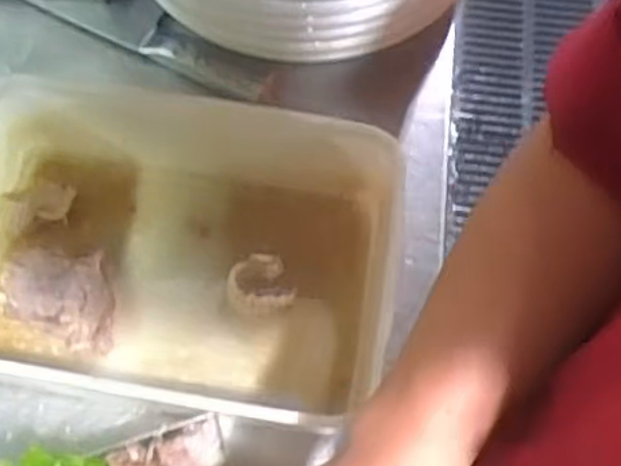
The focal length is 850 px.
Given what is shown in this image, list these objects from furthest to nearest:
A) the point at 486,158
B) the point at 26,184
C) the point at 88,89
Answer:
the point at 486,158 → the point at 26,184 → the point at 88,89

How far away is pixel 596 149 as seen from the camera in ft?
1.219

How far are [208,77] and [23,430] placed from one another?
301mm

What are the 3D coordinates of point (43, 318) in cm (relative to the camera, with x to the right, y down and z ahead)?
(-18.5, 5.9, 58.2)

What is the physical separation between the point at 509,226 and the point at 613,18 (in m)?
0.100

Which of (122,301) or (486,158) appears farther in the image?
(486,158)

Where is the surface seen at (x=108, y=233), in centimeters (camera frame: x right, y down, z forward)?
(-15.5, 0.0, 64.5)

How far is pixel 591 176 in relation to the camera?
37.5 cm

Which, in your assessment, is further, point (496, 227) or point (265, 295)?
point (265, 295)

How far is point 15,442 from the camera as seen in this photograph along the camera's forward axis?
1.860 ft

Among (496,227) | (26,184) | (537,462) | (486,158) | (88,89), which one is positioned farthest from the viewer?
(486,158)

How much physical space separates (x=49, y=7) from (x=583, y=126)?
0.502 metres

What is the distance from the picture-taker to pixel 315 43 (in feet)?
2.090

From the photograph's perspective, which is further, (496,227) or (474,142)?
(474,142)

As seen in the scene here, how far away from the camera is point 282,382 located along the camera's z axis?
59.2cm

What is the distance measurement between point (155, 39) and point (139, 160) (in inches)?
4.35

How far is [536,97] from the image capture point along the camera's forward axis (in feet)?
5.624

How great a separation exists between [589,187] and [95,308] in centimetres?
35.3

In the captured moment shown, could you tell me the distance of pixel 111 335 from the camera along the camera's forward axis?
1.971 feet

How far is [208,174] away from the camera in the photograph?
0.650m

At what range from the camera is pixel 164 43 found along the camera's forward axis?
27.07 inches

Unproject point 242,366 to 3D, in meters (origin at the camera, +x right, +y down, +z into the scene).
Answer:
(-0.048, 0.094, 0.598)

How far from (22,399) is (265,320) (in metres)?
0.179
